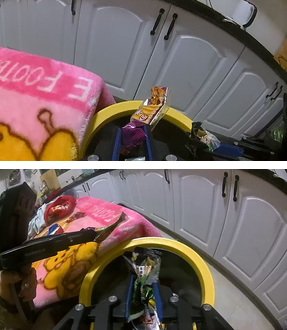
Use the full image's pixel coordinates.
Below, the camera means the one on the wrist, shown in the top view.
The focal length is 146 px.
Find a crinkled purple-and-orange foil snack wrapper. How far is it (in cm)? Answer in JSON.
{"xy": [146, 121], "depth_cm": 12.9}
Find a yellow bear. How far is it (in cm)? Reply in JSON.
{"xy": [12, 135], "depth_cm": 12.5}
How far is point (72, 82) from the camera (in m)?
0.22
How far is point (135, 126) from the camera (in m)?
0.12
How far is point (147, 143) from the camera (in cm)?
9.5
